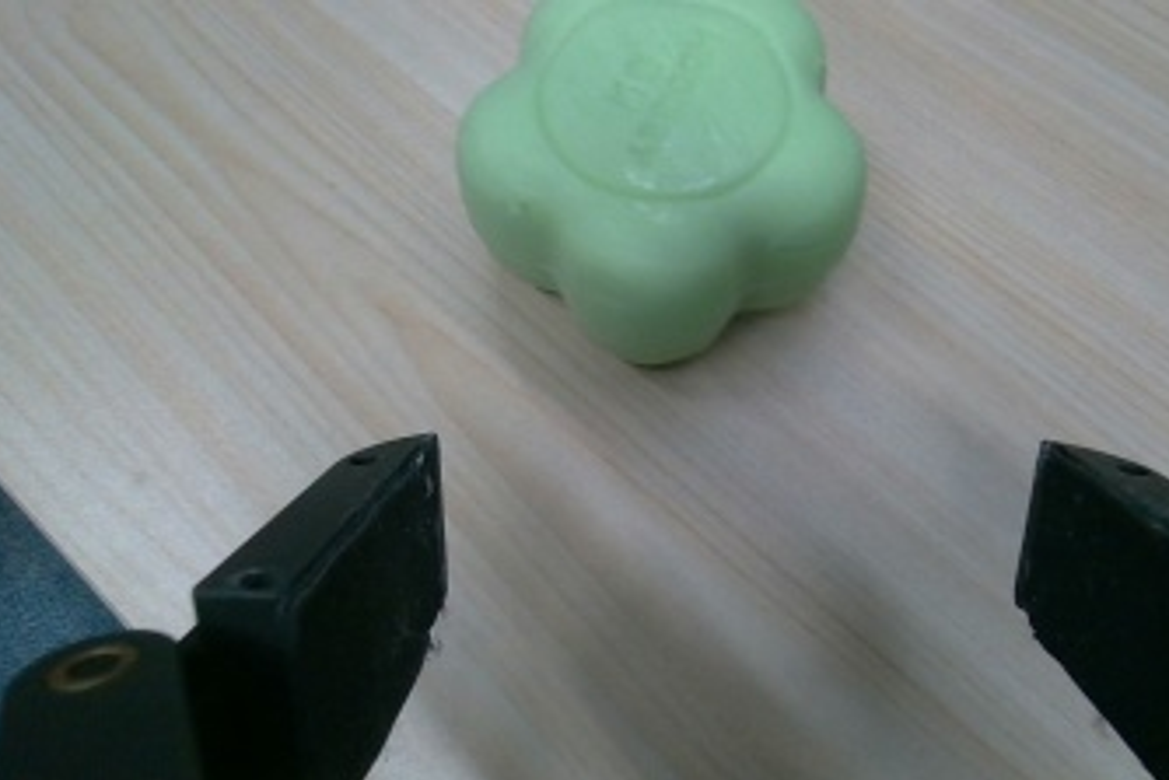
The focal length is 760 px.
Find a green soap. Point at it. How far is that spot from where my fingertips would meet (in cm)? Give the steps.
Where the fingertips would meet: pixel (717, 463), depth ≈ 11.2 cm
Green soap: pixel (659, 152), depth ≈ 11.2 cm
Forward = object depth − fingertip depth = 11.2 − 11.2 = 0.0 cm
Right of the fingertips ≈ -0.8 cm
Down from the fingertips ≈ -4.6 cm
Total distance = √(forward² + right² + down²) = √(0.0² + (-0.8)² + (-4.6)²) = 4.7 cm
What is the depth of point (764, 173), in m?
0.111
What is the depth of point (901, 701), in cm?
12.5
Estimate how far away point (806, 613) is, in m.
0.129
